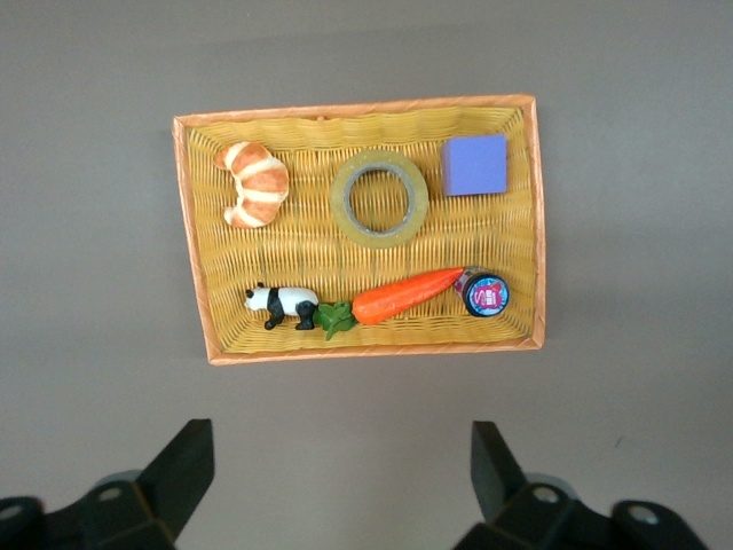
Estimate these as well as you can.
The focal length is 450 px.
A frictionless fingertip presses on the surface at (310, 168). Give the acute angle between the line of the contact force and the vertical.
3 degrees
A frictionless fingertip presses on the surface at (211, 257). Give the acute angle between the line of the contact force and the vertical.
67 degrees
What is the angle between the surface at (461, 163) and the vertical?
88 degrees
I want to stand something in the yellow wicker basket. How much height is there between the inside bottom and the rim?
2.5 inches
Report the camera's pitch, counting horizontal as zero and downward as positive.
82 degrees
